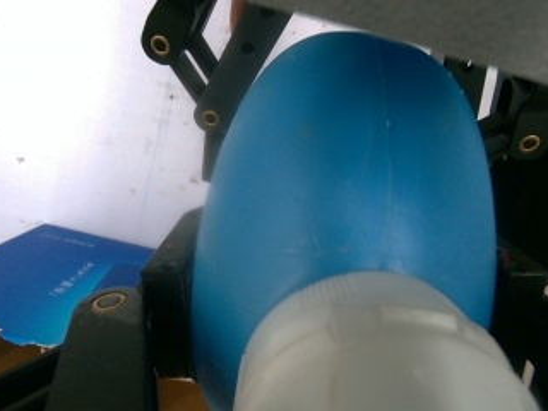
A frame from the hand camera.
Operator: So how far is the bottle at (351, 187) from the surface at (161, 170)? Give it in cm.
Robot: 30.6 cm.
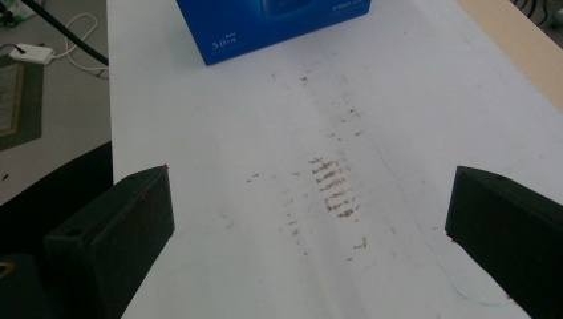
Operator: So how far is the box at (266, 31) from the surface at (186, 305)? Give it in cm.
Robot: 33.6 cm.
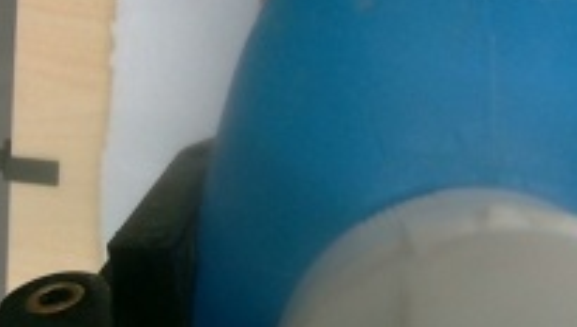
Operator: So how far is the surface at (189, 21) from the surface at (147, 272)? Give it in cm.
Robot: 42.8 cm.
